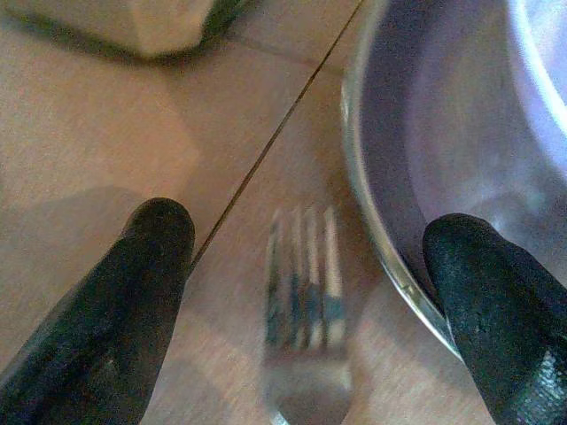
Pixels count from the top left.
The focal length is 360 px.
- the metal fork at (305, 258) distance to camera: 11.6 centimetres
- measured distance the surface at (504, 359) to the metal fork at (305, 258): 6.2 centimetres
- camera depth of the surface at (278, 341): 10.4 centimetres
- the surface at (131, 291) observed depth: 6.5 centimetres
